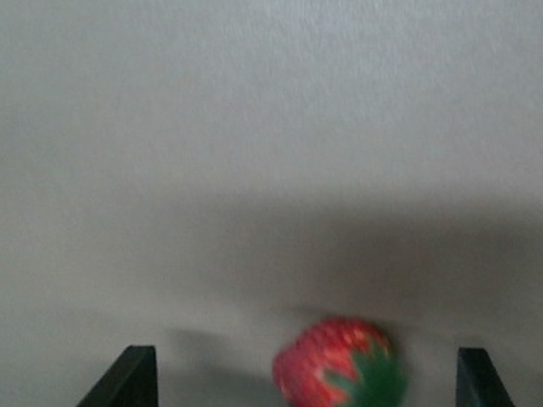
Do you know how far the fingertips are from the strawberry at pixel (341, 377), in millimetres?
Approximately 20 millimetres
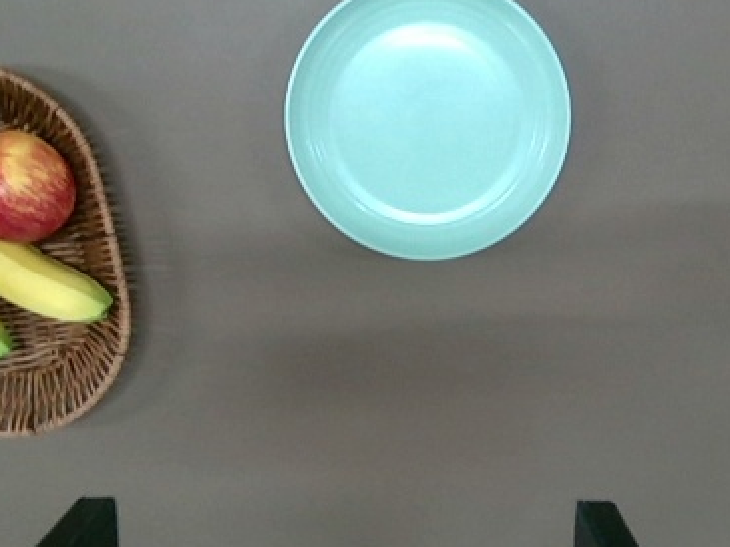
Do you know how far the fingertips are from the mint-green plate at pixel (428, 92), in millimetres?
Approximately 416 millimetres
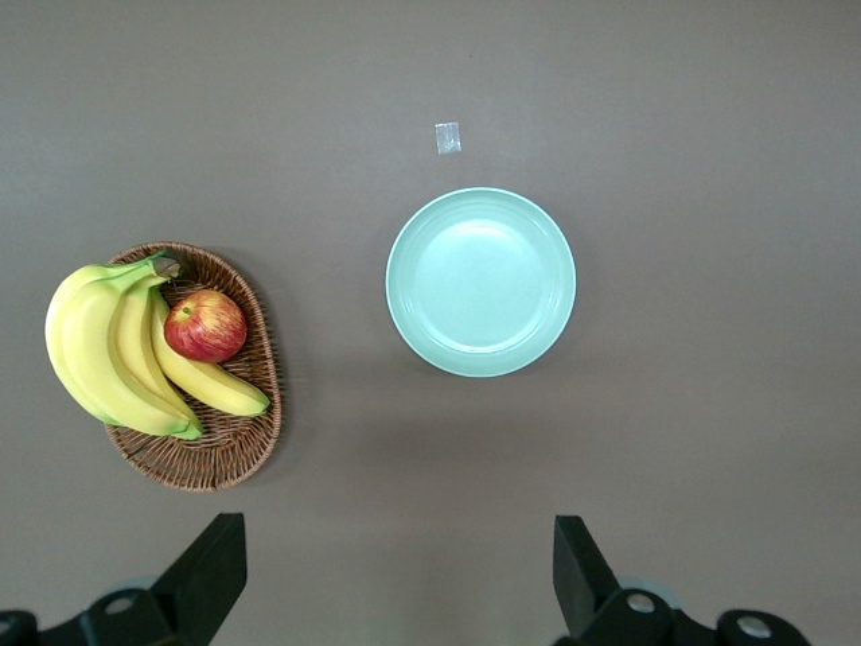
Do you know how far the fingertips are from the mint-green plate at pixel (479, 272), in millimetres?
Approximately 417 millimetres
